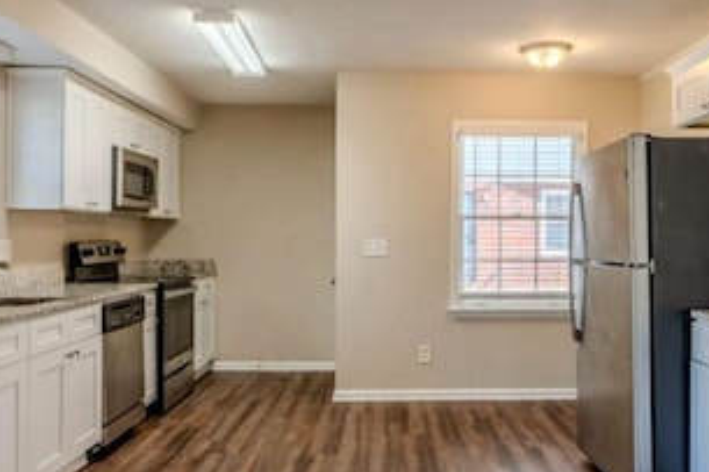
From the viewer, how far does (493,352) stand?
200 inches

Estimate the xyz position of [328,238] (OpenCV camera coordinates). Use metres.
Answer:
(-0.22, 0.02, 6.42)

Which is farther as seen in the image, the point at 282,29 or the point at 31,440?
the point at 282,29

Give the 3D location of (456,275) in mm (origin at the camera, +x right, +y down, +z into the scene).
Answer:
(793, 300, 5105)

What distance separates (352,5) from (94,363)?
241 cm

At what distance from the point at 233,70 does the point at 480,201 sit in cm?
205

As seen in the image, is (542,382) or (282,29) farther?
(542,382)

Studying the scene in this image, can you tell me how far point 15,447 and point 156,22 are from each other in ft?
7.82

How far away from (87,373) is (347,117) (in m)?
2.54

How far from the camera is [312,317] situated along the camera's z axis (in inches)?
252

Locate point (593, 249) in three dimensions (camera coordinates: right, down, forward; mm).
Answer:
(1261, 72, 3446)

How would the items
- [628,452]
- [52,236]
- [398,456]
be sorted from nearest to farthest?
1. [628,452]
2. [398,456]
3. [52,236]

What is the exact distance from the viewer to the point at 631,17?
12.1ft

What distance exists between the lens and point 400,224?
512 cm

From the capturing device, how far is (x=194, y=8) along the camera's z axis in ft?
12.2

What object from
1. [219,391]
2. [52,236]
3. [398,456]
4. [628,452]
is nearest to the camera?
[628,452]

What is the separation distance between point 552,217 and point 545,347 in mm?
1000

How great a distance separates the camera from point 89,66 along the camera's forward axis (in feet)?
13.6

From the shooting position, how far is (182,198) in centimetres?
647

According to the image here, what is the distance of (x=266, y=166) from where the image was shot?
642 cm

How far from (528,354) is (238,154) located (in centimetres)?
324

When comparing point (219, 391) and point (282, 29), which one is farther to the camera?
point (219, 391)

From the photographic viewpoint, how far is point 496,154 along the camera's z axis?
5.12 meters
